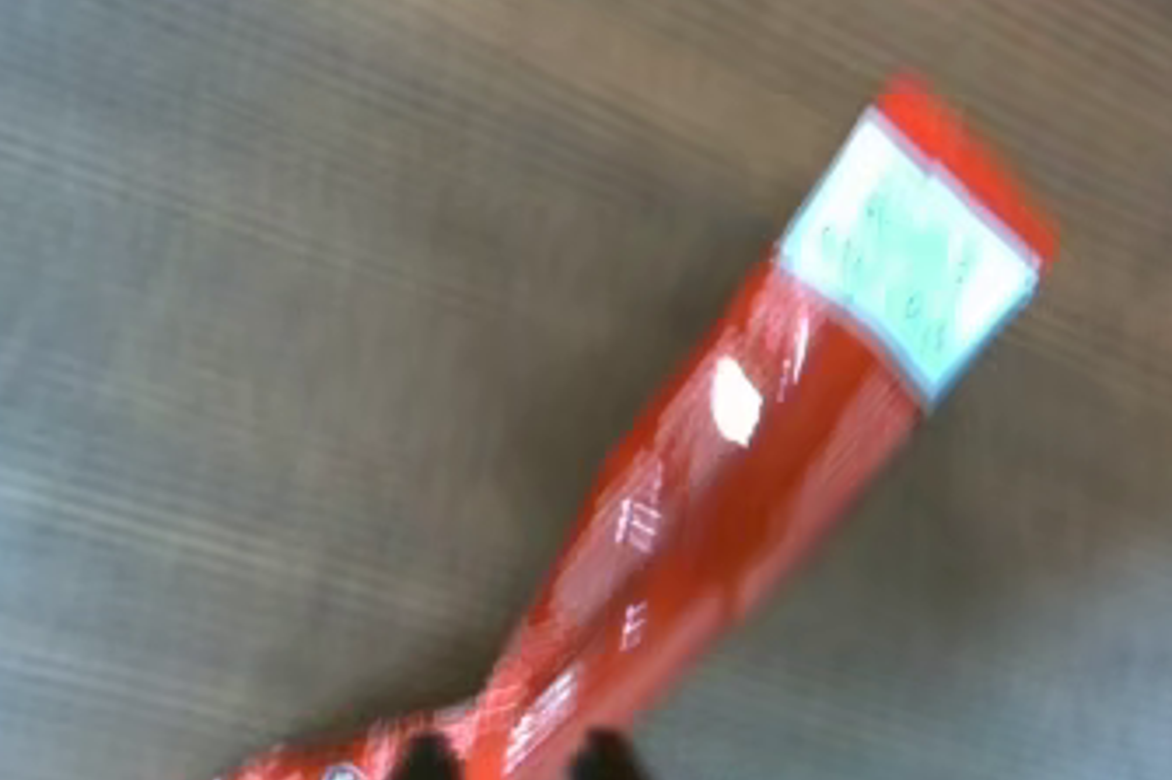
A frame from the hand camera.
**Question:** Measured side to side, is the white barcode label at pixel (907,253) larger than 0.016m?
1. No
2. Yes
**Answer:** 2

